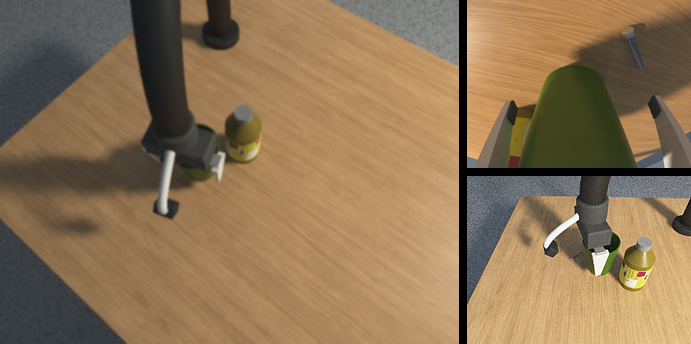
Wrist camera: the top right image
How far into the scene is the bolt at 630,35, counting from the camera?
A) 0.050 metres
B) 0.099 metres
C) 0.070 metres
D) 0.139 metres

B

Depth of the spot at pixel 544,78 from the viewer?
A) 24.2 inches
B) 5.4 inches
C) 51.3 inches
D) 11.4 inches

B

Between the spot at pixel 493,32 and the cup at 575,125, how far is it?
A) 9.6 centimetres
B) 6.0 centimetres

A

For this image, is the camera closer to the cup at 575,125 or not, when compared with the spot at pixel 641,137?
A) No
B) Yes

B

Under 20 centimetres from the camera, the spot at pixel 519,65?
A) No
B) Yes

B

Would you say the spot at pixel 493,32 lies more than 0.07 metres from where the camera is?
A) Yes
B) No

A

